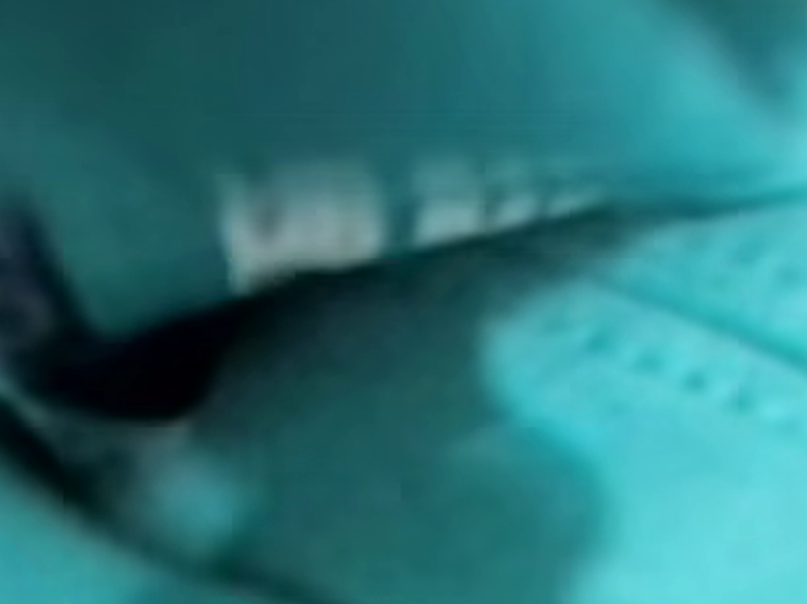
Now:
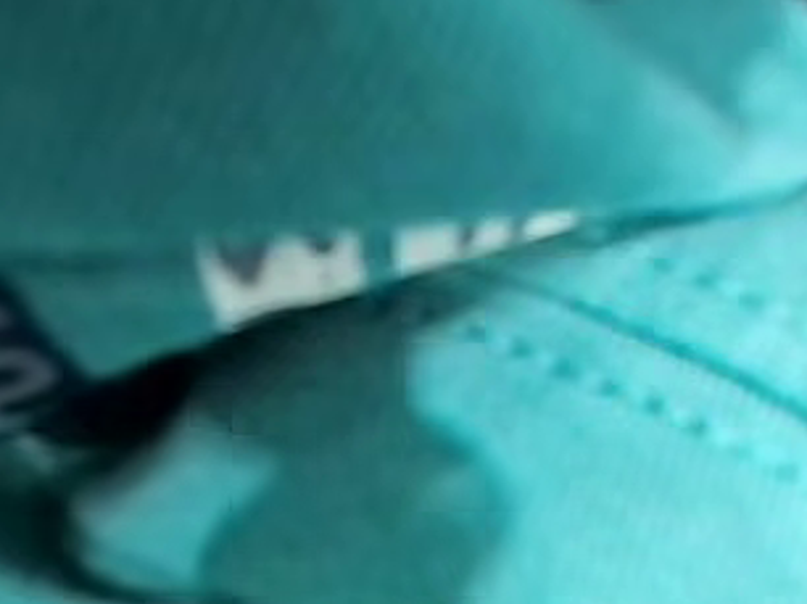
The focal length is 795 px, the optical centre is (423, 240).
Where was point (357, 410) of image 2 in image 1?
moved
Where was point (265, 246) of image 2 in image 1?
moved
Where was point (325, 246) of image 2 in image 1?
moved
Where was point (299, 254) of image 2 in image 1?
moved
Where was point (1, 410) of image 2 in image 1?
on the gripper
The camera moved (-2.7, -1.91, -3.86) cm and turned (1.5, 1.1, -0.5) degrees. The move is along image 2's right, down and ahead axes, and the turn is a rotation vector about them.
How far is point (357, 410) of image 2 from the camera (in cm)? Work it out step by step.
In image 1: it moved, so can't triangulate
Estimated depth ≈ 6.7 cm
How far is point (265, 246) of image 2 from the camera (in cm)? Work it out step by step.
In image 1: it moved, so can't triangulate
Estimated depth ≈ 6.1 cm
